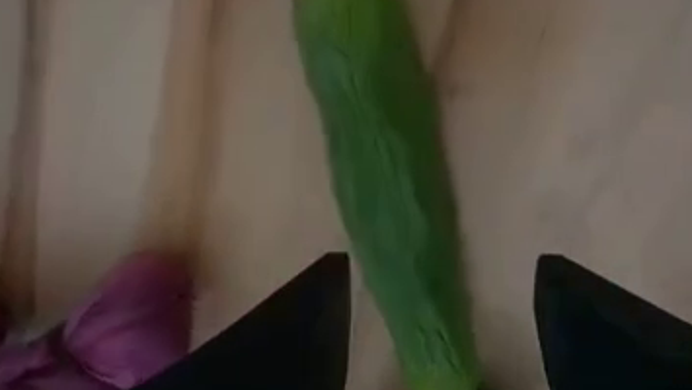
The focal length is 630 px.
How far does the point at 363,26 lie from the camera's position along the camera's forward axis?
0.185 m

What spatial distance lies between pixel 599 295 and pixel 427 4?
14.4 cm

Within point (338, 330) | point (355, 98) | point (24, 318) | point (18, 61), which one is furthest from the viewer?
point (24, 318)

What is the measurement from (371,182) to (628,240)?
103 millimetres

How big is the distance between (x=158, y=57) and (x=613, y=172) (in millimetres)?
168

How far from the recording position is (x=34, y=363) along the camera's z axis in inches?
9.67

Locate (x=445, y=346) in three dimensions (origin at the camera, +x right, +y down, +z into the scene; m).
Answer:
(0.036, 0.054, 0.227)

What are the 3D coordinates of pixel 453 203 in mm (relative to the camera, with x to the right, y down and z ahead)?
(40, 3, 231)

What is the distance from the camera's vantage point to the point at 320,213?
0.808 ft

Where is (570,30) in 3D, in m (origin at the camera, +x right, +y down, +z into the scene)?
(0.074, -0.055, 0.202)

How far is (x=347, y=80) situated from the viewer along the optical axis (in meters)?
0.190

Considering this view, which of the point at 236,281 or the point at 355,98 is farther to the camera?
the point at 236,281

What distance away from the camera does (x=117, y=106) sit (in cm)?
24.2

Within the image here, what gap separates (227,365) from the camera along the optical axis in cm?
6.8

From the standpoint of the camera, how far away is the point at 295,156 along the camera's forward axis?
238 mm

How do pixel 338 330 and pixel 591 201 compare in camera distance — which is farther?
pixel 591 201

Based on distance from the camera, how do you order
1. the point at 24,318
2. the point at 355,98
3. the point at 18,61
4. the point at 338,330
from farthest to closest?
the point at 24,318, the point at 18,61, the point at 355,98, the point at 338,330

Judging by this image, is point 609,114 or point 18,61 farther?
point 18,61

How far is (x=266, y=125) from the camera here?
23.5 centimetres

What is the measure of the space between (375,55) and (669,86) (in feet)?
0.332

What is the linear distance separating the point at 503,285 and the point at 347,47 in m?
0.116

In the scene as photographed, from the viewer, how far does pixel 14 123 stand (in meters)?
0.253

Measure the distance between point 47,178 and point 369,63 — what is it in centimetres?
14.9
